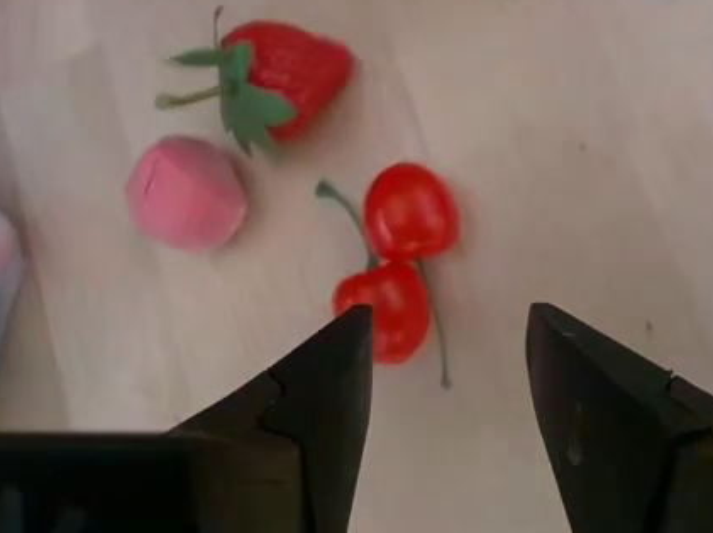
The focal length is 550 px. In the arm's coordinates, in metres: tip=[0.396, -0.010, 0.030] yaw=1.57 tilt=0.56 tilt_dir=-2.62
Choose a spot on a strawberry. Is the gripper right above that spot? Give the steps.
Strawberry: at (275, 75)
Going straight down, the gripper lands at: (483, 324)
Error right in the picture ≈ -0.045 m
Error up in the picture ≈ 0.062 m
Picture right, in the arm's axes = (cos(yaw), sin(yaw)) = (cos(1.57), sin(1.57)) = (0.001, 1.000)
Picture up, in the arm's axes = (-sin(yaw), cos(yaw)) = (-1.000, 0.001)
Move = error right · picture right + error up · picture up = -0.045 · (0.001, 1.000) + 0.062 · (-1.000, 0.001) = (-0.062, -0.045) m
New position = tip + move = (0.396, -0.010) + (-0.062, -0.045) = (0.334, -0.055) m
Length of the move = √((-0.062)² + (-0.045)²) = 0.077 m
Lined up (within 0.02 m)? 0.077 ≥ 0.02, so no
